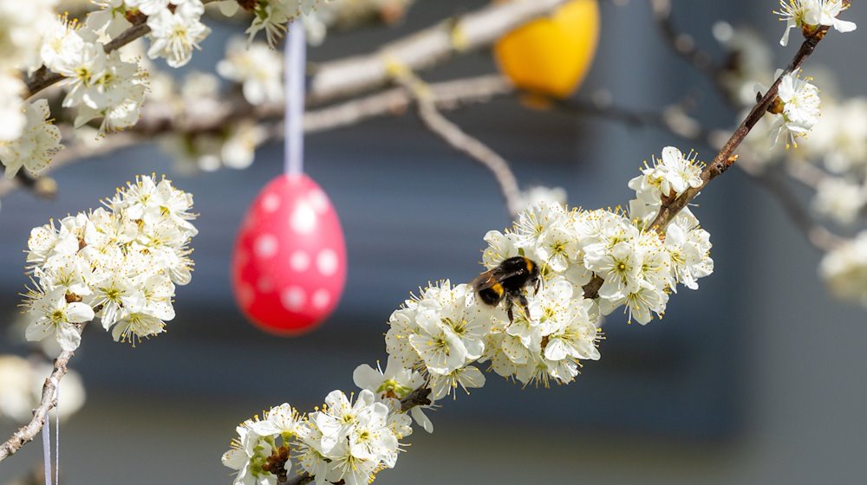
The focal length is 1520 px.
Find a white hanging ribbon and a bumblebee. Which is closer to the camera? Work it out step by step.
White hanging ribbon: at (295, 99), depth ≈ 62.8 cm
Bumblebee: at (508, 283), depth ≈ 37.1 cm
Compare the depths: 37.1 < 62.8
Answer: bumblebee
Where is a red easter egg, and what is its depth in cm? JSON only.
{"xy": [289, 256], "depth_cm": 59.6}
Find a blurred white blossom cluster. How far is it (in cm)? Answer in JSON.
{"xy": [111, 266], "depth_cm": 37.6}
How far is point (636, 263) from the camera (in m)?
0.362
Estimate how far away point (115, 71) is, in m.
0.390
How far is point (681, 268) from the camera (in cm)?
37.4
